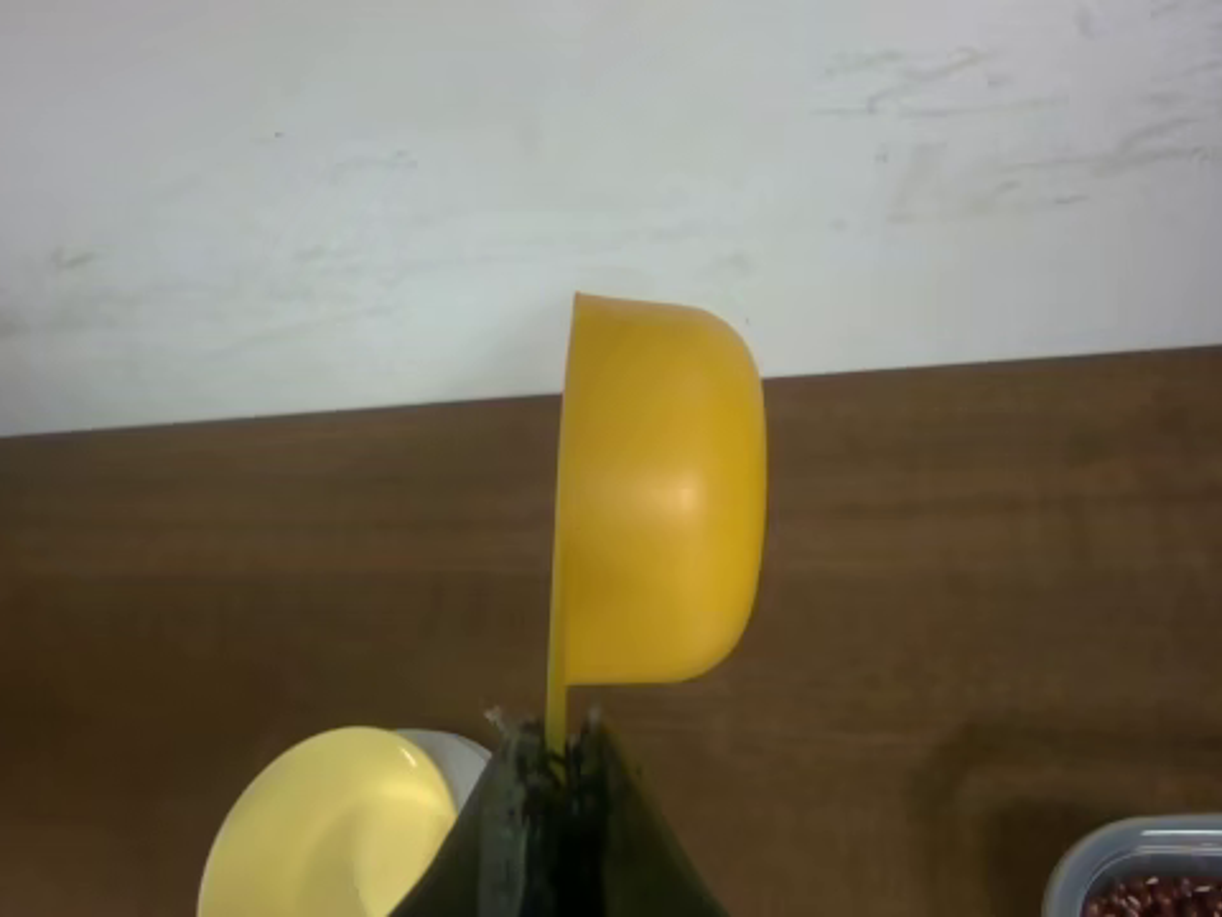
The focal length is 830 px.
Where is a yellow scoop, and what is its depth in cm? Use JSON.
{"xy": [663, 441], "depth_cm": 10.2}
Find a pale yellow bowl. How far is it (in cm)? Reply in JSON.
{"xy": [339, 818], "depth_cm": 39.8}
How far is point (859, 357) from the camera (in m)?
0.528
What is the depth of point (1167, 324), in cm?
46.8
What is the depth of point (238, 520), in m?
0.617
